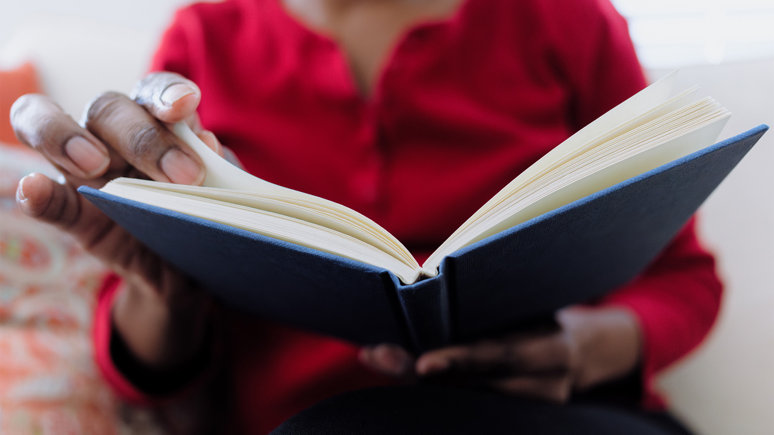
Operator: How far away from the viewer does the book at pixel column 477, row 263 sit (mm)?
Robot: Approximately 187 mm.
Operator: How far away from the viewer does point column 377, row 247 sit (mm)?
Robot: Approximately 195 mm.
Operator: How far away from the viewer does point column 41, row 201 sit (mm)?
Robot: Approximately 244 mm.
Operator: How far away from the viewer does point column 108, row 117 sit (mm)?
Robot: Approximately 235 mm.
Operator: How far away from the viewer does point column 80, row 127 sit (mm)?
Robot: Approximately 238 mm.
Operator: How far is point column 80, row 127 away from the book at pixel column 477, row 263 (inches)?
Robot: approx 7.3 in
